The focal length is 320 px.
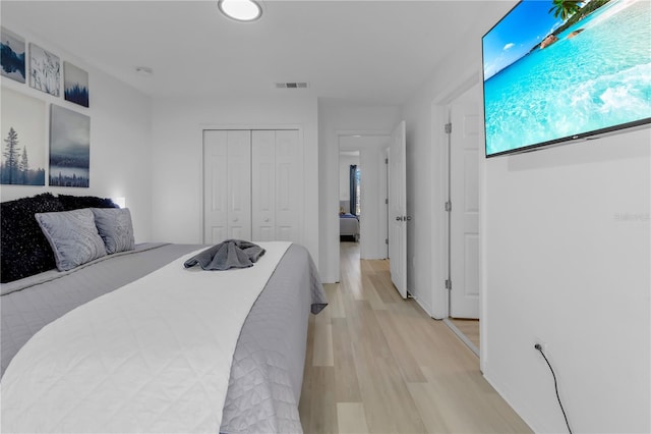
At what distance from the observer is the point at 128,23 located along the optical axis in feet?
7.50

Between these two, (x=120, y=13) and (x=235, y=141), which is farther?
(x=235, y=141)

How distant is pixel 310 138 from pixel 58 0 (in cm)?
249

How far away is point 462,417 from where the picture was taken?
169 centimetres

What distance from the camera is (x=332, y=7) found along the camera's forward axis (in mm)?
2080

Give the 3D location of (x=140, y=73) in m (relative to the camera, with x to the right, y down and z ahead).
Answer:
(-1.85, -1.43, 3.17)

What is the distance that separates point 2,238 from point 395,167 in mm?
3655

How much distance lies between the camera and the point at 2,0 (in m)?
2.04

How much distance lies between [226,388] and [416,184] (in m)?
3.16

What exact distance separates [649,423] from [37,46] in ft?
13.3

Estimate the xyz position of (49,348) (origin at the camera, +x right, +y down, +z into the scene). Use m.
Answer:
(-0.86, 0.41, 0.99)

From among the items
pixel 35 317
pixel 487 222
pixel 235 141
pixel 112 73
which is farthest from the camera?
pixel 235 141

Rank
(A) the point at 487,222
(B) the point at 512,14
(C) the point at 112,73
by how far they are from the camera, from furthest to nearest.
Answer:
(C) the point at 112,73
(A) the point at 487,222
(B) the point at 512,14

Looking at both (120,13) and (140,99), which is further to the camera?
(140,99)

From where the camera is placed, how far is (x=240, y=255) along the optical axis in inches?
78.5

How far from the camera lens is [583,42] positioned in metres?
1.11

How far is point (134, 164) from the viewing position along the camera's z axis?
11.8 ft

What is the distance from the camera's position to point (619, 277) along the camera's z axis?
1134 mm

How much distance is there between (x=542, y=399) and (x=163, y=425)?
5.49 feet

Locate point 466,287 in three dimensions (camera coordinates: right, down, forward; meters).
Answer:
(1.38, 0.69, 3.09)

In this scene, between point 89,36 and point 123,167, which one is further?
point 123,167

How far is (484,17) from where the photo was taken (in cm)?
210

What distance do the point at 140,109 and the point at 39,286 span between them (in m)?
2.77
